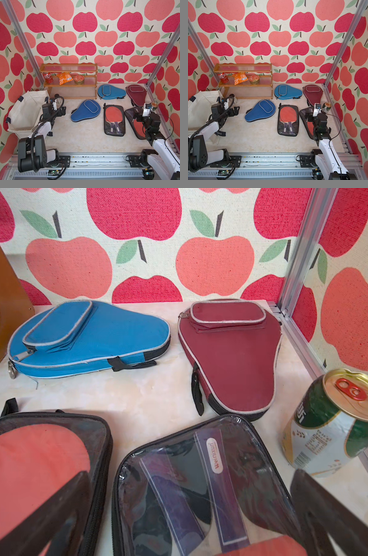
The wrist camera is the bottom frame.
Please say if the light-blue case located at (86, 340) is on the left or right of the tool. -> Left.
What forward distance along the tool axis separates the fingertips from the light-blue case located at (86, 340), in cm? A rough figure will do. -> 27 cm.
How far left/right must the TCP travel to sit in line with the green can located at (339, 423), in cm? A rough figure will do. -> Right: 13 cm.
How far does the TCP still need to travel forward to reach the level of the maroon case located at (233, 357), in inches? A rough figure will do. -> 9 in.
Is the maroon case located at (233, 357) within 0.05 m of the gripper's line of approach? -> Nope.
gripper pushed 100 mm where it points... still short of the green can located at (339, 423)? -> Nope.
